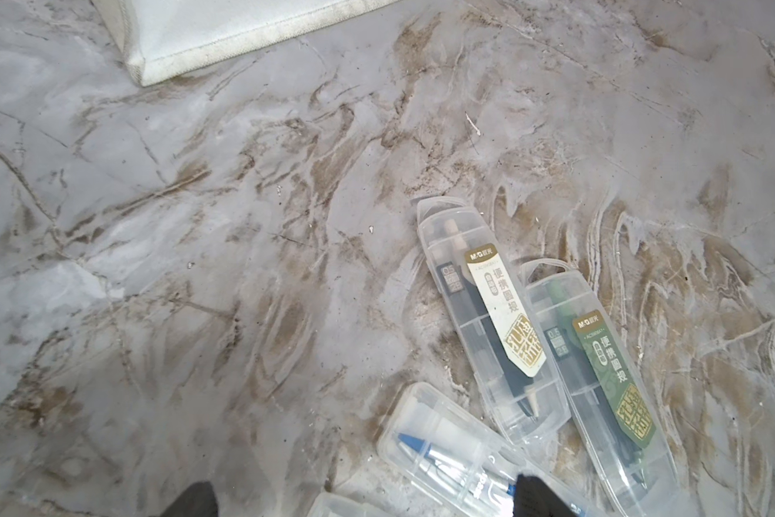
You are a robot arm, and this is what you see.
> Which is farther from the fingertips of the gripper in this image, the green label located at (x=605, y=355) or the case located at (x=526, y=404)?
The green label.
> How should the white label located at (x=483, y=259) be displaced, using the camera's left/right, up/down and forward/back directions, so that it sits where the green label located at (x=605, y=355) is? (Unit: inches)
2.7 inches right; 2.0 inches down; 0.1 inches back.
